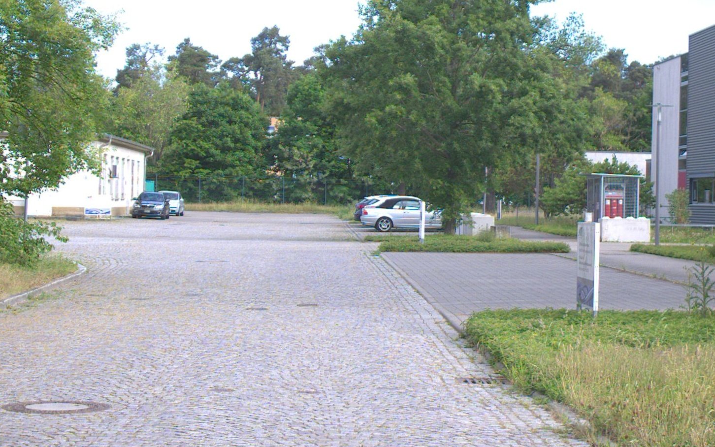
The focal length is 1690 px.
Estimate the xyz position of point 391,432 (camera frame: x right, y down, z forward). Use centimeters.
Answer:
(23, 142, 1150)

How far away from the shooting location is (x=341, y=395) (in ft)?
45.7

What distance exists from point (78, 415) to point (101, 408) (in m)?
0.47

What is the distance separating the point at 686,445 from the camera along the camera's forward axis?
9369 millimetres

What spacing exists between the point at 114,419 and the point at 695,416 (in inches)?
158

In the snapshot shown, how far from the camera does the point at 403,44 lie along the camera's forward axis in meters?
56.0

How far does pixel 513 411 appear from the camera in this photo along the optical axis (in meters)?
12.9

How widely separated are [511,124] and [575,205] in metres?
17.6

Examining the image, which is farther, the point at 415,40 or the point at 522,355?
the point at 415,40

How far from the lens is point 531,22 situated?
55.5 m

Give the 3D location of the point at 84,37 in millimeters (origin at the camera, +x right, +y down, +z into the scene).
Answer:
(-4423, -2990, 27271)

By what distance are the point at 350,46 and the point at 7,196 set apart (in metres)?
30.3

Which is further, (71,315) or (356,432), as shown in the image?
(71,315)

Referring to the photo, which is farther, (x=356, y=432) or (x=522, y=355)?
(x=522, y=355)

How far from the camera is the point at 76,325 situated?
20203mm

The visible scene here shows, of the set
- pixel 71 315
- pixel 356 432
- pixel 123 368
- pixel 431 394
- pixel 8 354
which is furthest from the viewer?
pixel 71 315

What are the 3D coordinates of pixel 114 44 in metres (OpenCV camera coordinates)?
(-3.93, -2.88, 27.26)

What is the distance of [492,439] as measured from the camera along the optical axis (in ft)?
36.8

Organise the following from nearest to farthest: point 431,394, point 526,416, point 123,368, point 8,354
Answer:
point 526,416 < point 431,394 < point 123,368 < point 8,354

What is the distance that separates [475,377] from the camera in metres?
15.9

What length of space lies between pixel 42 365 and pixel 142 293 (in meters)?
10.7

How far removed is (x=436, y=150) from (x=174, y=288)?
1277 inches

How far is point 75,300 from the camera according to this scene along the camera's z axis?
82.5ft
